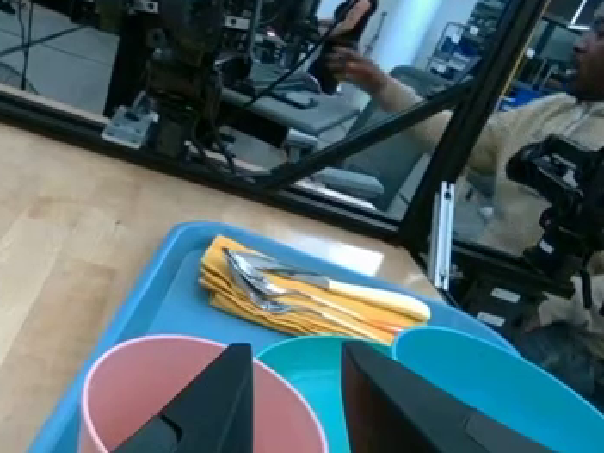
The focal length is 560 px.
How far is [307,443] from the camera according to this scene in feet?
0.596

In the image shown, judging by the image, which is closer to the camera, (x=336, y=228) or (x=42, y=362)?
(x=42, y=362)

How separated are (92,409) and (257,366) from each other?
0.059m

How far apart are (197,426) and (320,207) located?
2.342ft

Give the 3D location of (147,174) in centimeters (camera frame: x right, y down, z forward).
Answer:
(-19.6, -6.5, 68.9)

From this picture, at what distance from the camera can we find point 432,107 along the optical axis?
750mm

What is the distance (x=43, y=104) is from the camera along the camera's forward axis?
742 mm

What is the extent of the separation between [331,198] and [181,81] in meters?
0.273

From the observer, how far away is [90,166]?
642mm

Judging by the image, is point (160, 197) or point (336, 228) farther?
point (336, 228)

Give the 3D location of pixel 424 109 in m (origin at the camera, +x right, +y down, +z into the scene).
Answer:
(0.154, -0.149, 0.748)

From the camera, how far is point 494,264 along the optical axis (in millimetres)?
842

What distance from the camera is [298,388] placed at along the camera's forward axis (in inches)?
14.82

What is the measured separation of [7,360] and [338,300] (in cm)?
28.5

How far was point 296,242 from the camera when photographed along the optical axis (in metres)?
0.676

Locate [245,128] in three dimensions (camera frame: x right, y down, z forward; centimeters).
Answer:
(-11.0, -18.3, 105.4)

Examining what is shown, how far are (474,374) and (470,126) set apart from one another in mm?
464

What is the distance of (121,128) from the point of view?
73.7cm

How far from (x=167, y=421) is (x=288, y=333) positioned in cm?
40.0

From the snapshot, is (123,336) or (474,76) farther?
(474,76)

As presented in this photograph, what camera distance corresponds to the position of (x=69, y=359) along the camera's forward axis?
0.332 m

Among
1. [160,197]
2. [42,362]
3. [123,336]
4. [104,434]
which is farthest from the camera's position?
[160,197]

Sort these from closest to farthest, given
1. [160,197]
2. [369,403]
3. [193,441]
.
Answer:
1. [193,441]
2. [369,403]
3. [160,197]
